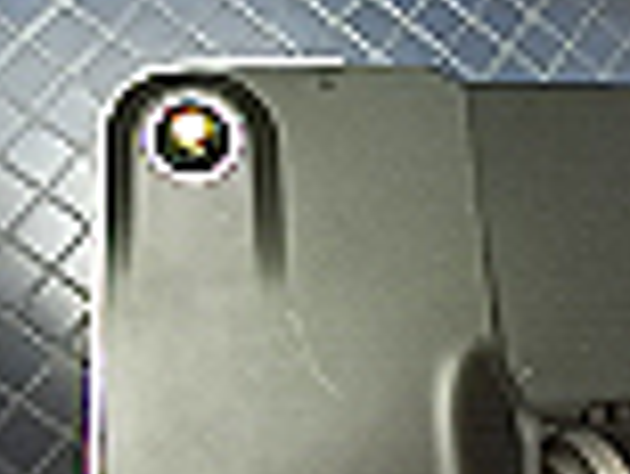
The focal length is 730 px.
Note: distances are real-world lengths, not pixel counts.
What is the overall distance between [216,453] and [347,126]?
212 mm

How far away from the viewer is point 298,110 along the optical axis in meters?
0.466

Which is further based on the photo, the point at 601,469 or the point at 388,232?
the point at 388,232

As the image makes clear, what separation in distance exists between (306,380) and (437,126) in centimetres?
18.4

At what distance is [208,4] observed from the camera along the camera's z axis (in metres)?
0.743

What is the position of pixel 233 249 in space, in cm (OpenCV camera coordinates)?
(-4.6, 0.8, 43.7)

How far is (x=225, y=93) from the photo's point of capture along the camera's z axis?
1.497 ft

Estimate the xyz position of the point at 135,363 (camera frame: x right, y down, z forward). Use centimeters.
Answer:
(-9.7, 7.0, 41.4)

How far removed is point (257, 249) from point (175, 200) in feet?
0.178

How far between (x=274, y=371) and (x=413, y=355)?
8.1 centimetres

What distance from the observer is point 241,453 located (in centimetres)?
40.3

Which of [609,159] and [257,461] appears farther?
[609,159]

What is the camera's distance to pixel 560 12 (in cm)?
78.1

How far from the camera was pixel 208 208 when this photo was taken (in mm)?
440

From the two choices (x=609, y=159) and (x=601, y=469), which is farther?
(x=609, y=159)

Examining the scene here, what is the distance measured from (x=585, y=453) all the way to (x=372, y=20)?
52.8 cm

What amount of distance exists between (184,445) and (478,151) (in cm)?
28.2

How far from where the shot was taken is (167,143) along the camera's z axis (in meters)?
0.434

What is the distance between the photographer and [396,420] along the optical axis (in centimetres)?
41.4

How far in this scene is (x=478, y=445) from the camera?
397 millimetres

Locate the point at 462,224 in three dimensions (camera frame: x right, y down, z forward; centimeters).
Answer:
(9.3, -0.8, 45.4)
